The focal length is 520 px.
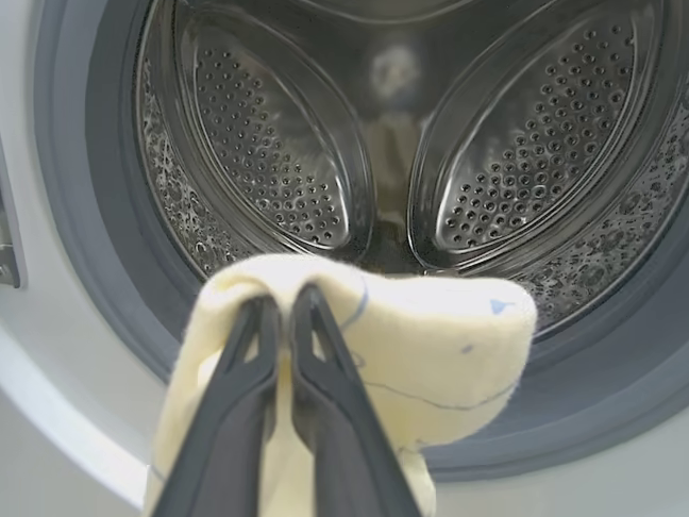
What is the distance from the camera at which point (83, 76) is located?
0.697 ft

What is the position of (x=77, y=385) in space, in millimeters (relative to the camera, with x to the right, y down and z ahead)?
(-150, 72, 285)

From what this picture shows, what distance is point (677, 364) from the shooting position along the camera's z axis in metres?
0.232

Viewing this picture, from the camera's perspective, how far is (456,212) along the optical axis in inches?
22.51

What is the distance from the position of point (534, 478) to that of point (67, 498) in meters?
0.257

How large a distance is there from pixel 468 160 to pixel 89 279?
1.309 ft

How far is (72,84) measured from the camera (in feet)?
0.698

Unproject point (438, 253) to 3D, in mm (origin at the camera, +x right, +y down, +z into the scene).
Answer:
(104, -6, 596)

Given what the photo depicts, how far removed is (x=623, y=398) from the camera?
9.69 inches

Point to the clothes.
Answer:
[442,352]

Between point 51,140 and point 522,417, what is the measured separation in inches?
10.20

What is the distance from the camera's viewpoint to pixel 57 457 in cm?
28.6

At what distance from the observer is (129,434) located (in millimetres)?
292

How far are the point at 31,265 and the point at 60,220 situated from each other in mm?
37

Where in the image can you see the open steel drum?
(421, 66)

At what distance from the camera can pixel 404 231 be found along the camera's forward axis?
1.969ft
